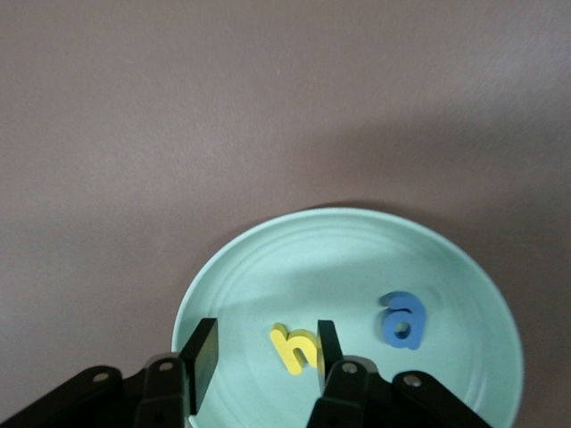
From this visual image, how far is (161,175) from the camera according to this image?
0.216 metres

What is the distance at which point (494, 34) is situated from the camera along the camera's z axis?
0.180 meters

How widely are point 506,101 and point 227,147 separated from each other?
0.158 metres

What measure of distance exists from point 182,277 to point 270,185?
8.6cm

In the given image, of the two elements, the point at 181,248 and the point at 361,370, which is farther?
the point at 181,248

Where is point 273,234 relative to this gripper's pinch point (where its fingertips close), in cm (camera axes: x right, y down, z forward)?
(0.2, -5.2, 3.7)

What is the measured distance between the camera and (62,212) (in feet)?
0.752

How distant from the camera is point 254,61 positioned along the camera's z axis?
0.196m

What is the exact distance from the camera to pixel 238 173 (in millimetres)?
210

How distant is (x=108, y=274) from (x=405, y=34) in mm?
236

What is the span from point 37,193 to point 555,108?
1.035ft

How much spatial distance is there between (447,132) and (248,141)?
0.371 feet

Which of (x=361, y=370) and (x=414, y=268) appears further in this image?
(x=414, y=268)

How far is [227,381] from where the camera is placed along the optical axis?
233mm

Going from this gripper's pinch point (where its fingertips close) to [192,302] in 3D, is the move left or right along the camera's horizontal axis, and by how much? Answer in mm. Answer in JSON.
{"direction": "left", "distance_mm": 47}

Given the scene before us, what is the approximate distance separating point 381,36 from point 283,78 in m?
0.057

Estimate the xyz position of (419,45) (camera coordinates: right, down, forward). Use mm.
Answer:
(71, -93, 185)

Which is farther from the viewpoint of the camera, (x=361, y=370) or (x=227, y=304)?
(x=227, y=304)

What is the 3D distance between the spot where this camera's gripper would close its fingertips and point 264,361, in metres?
0.074

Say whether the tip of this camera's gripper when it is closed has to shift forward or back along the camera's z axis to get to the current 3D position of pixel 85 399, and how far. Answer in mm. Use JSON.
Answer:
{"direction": "back", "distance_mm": 62}

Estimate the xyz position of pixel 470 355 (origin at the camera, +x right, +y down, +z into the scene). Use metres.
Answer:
(0.110, 0.083, 0.206)

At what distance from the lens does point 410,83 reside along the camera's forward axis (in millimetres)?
189

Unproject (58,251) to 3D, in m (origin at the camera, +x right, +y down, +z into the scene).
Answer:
(-0.158, 0.023, 0.235)

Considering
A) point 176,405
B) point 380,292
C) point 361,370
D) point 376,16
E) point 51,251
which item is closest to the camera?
point 176,405

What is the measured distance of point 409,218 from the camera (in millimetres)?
204

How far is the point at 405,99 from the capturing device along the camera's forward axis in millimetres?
191

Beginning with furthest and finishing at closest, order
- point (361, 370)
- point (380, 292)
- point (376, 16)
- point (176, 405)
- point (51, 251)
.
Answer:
point (51, 251)
point (380, 292)
point (376, 16)
point (361, 370)
point (176, 405)
